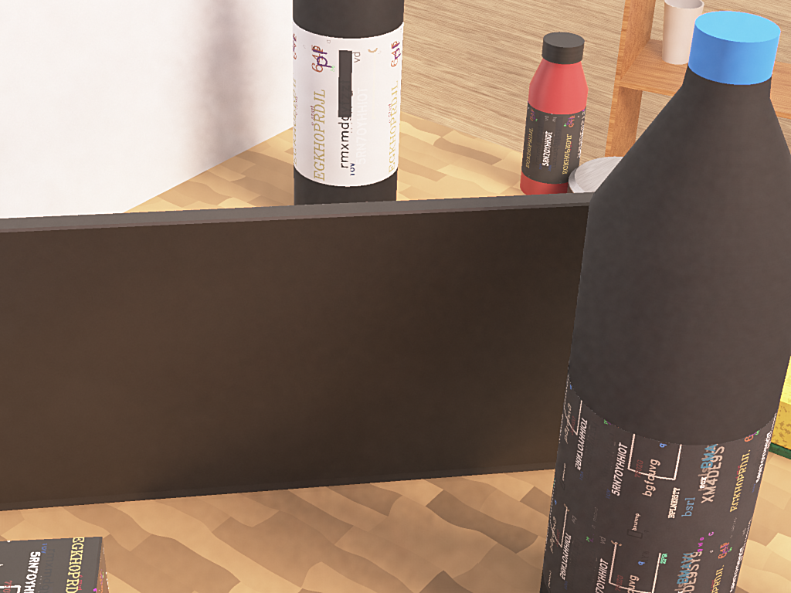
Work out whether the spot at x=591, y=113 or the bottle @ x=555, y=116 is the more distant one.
the spot at x=591, y=113
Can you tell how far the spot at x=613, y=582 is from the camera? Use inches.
22.4 inches
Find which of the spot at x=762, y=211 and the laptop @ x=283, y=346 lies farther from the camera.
the laptop @ x=283, y=346
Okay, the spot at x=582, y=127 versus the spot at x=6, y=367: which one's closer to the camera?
the spot at x=6, y=367
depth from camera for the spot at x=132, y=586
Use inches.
26.0 inches
